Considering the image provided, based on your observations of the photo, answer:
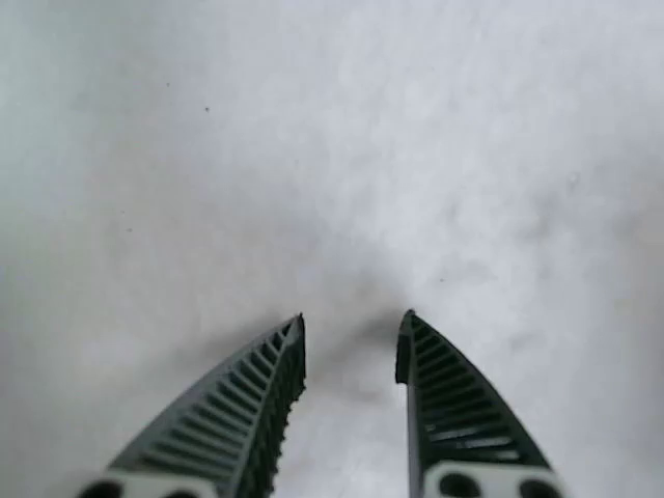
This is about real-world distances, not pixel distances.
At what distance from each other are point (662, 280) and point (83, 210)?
159mm

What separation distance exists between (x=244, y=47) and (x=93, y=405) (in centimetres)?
11.1

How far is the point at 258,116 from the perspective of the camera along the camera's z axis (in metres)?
0.129

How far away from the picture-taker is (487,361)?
129 mm

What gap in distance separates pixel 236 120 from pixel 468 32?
66 mm

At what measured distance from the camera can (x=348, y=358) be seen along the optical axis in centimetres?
13.2

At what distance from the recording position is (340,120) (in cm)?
12.7

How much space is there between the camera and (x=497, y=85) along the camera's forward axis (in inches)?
4.87

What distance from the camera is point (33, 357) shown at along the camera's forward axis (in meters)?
0.137

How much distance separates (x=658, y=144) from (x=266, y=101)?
0.104 m

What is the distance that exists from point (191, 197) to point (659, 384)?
5.33 inches

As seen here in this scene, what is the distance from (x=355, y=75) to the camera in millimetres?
127

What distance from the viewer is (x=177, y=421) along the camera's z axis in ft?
0.281

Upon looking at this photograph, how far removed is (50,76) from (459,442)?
0.464 feet

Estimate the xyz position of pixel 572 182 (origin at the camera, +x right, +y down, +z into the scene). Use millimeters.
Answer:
(64, -18, 125)

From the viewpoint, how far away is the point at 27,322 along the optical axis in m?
0.138

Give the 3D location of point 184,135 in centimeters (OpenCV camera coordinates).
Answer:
(-4.1, -3.2, 13.1)

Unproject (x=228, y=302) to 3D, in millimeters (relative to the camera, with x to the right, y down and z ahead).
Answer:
(-29, 15, 134)
